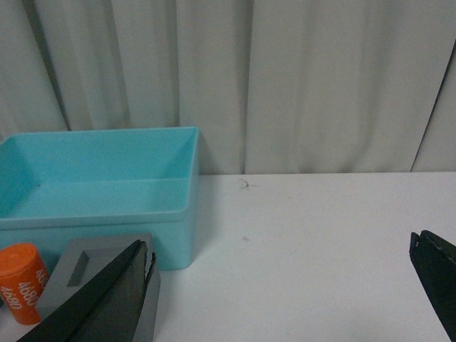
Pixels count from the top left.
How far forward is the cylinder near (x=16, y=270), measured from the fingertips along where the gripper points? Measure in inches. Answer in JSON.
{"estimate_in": 6.2}
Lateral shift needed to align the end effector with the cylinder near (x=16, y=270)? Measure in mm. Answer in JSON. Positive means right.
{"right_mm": -234}
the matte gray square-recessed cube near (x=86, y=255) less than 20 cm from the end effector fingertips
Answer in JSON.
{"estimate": false}
